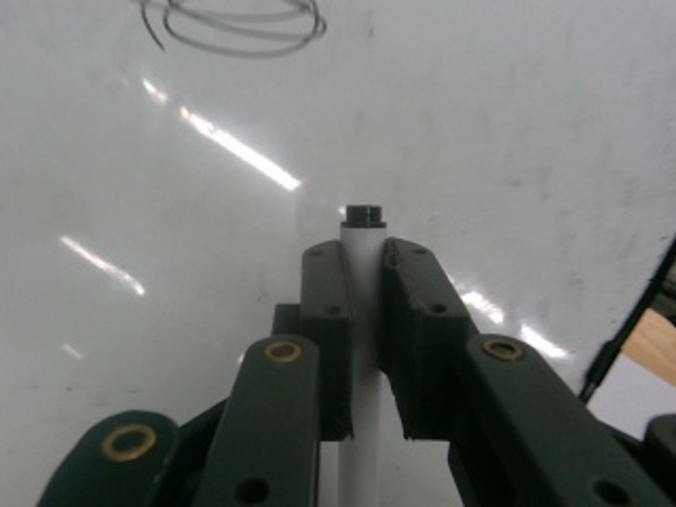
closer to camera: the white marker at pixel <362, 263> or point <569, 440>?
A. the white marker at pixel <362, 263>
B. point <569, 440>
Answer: B
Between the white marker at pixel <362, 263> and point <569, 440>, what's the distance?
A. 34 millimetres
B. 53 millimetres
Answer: B
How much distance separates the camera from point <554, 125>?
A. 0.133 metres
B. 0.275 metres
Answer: A
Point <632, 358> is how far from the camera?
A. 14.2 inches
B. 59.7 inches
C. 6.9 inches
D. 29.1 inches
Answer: A
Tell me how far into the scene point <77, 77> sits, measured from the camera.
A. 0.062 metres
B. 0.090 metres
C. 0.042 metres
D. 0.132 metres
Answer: D
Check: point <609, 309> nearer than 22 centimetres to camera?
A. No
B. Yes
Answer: B
